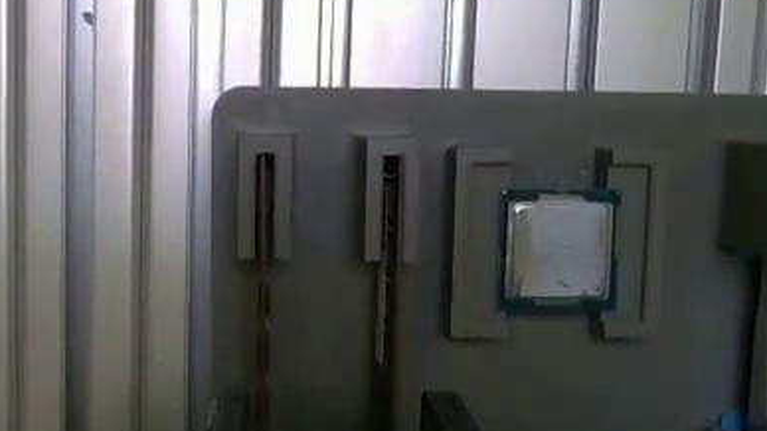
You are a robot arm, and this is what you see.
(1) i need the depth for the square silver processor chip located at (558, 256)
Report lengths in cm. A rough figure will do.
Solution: 23 cm
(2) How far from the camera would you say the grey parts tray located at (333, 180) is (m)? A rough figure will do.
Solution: 0.24 m
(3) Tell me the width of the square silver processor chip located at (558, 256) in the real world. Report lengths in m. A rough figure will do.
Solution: 0.03 m
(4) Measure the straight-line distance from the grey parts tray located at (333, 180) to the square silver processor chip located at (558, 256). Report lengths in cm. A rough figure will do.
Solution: 7 cm
